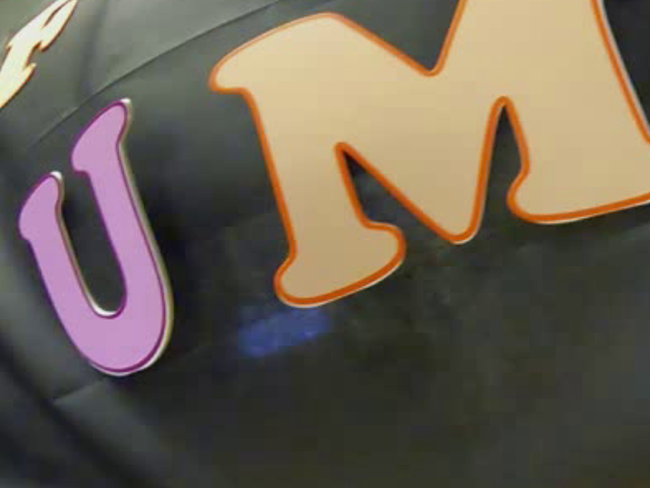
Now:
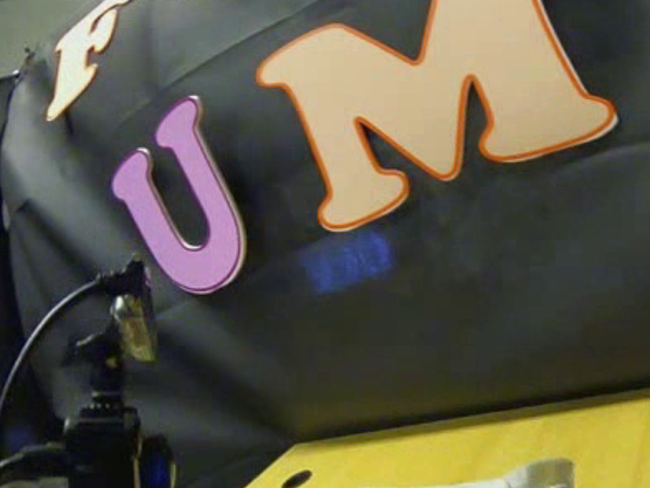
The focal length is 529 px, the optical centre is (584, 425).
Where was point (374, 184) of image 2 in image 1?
[357, 242]
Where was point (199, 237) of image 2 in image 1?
[113, 300]
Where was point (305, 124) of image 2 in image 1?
[266, 149]
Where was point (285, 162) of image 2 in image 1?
[233, 202]
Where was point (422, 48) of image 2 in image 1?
[442, 55]
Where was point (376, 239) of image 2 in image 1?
[350, 319]
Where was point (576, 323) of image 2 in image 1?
[616, 437]
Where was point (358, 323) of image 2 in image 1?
[321, 428]
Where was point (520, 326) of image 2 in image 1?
[542, 440]
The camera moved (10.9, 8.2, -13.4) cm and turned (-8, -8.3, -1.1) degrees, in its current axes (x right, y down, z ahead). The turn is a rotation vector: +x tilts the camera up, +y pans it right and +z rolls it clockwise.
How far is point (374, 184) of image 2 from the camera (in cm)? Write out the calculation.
In image 1: (357, 242)
Lens distortion: too large to triangulate
Estimated depth ≈ 52.0 cm
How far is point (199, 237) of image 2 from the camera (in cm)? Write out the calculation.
In image 1: (113, 300)
Lens distortion: too large to triangulate
Estimated depth ≈ 55.0 cm
